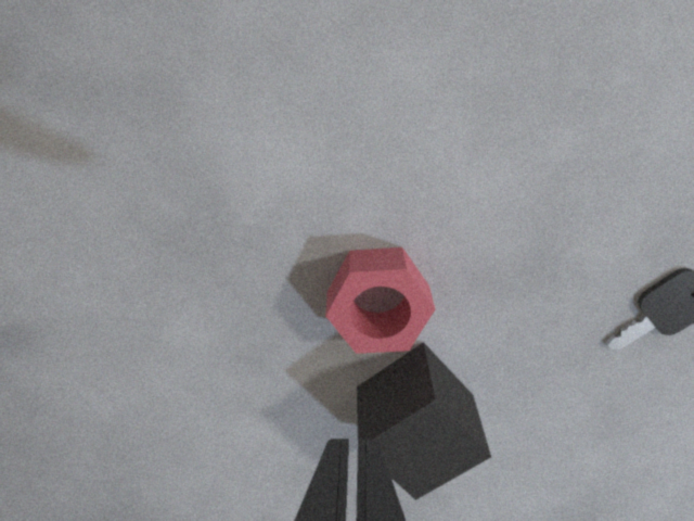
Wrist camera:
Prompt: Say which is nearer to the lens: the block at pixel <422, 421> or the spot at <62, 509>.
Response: Weighing the block at pixel <422, 421> against the spot at <62, 509> for camera distance, the nearer is the block at pixel <422, 421>.

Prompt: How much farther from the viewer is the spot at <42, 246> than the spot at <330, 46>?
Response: Subtracting the depth of the spot at <330, 46> from that of the spot at <42, 246> gives 3.6 centimetres.

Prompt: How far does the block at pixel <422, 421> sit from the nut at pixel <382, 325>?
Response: A straight line from the nut at pixel <382, 325> to the block at pixel <422, 421> would be 4.3 centimetres long.

